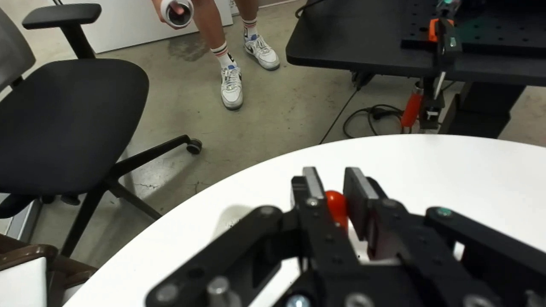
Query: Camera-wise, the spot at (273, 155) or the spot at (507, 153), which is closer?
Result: The spot at (507, 153) is the nearer one.
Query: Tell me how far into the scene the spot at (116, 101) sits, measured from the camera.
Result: Estimated at 33.8 in.
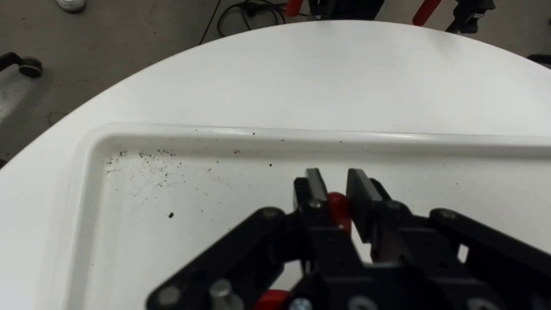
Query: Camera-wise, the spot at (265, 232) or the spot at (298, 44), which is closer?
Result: The spot at (265, 232) is the nearer one.
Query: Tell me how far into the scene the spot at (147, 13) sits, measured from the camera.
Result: Estimated at 48.5 in.
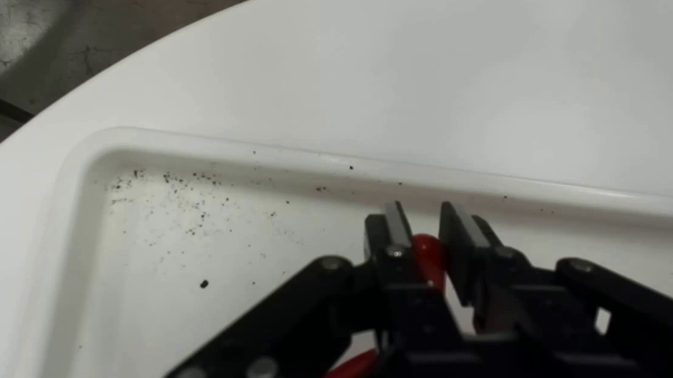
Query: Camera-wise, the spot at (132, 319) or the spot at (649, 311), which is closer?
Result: The spot at (649, 311) is the nearer one.
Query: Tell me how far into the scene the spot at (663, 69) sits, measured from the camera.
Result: Estimated at 10.9 in.
